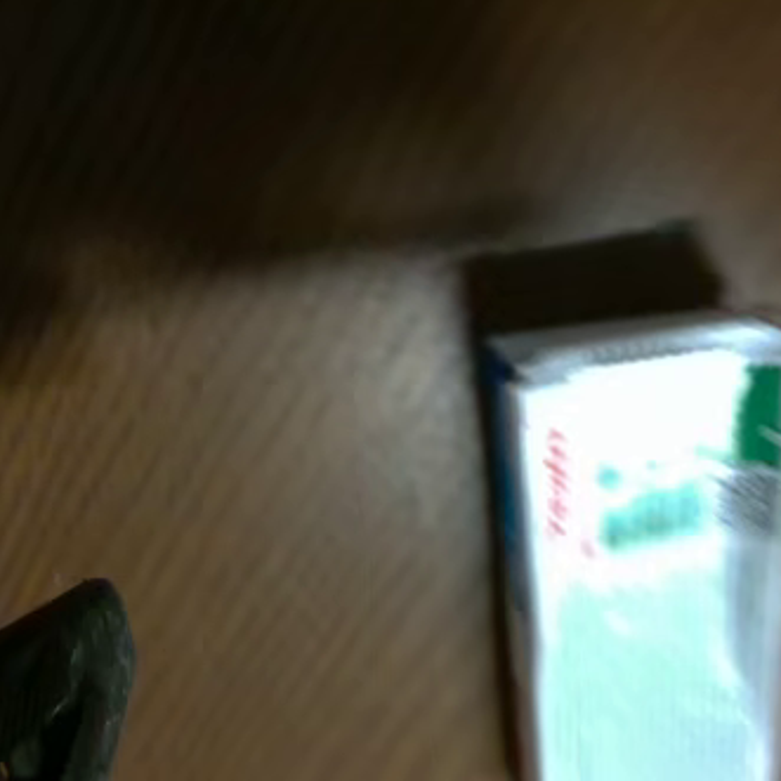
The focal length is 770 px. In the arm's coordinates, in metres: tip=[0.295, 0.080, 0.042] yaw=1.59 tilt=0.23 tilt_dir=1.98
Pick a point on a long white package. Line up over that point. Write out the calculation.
Long white package: pixel (659, 411)
Spot straight below the gripper: (437, 445)
Error right in the image ≈ 0.037 m
Error up in the image ≈ 0.009 m
Image right, in the arm's axes = (cos(yaw), sin(yaw)) = (cos(1.59), sin(1.59)) = (-0.019, 1.000)
Image up, in the arm's axes = (-sin(yaw), cos(yaw)) = (-1.000, -0.019)
Move = error right × image right + error up × image up = 0.037 × (-0.019, 1.000) + 0.009 × (-1.000, -0.019) = (-0.010, 0.037) m
New position = tip + move = (0.295, 0.080) + (-0.010, 0.037) = (0.285, 0.117) m
Length of the move = √((-0.010)² + 0.037²) = 0.038 m
Lined up already (within 0.02 m)? 0.038 ≥ 0.02, so no
